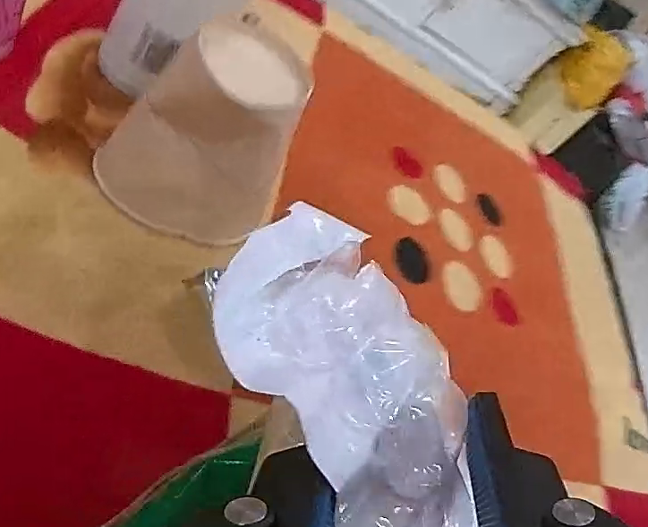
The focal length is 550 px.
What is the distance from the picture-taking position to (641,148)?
1755 mm

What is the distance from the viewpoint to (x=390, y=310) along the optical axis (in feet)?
0.42

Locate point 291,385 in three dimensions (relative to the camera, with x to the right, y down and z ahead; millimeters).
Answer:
(-7, 26, 115)

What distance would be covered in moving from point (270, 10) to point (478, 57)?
145.8 centimetres

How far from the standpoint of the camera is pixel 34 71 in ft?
0.82

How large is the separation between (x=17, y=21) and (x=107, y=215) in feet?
0.40

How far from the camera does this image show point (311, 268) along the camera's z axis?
0.415 ft

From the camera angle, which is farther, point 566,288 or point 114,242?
point 566,288

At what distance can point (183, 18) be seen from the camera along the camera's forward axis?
0.25 meters

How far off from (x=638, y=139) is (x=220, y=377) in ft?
6.51

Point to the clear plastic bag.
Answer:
(361,399)

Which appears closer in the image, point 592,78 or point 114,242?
point 114,242

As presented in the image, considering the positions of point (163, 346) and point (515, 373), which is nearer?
point (163, 346)

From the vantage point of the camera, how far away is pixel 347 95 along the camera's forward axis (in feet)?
1.31

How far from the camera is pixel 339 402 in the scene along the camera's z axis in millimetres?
116

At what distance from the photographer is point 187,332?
0.23m

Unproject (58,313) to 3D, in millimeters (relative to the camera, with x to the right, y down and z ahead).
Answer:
(-104, 18, 198)

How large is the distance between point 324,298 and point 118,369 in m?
0.12
